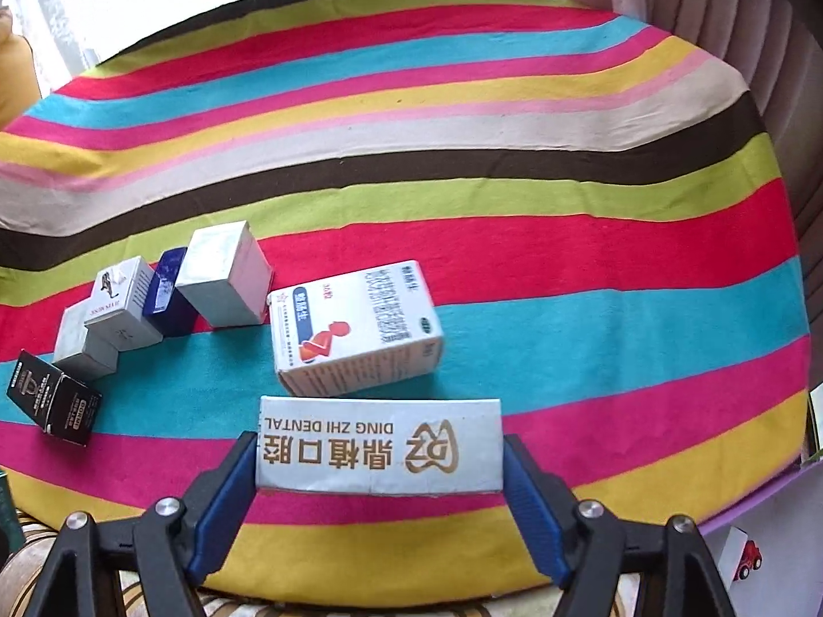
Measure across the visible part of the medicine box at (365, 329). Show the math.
Physical span ≈ 6.7 cm
Opposite edges: (273, 350), (437, 313)
Span in pixels = √((437 - 273)² + (350 - 313)²) = 168 px
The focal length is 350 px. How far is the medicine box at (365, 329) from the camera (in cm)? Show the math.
Distance from the camera = focal length · physical span / span in pixels = 350 · 6.7 / 168 = 14.0 cm
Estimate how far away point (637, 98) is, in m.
0.225
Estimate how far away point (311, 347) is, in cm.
13.5
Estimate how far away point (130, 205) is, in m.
0.269
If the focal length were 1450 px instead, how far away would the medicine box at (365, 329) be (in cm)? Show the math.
Distance from the camera = focal length · physical span / span in pixels = 1450 · 6.7 / 168 = 57.8 cm
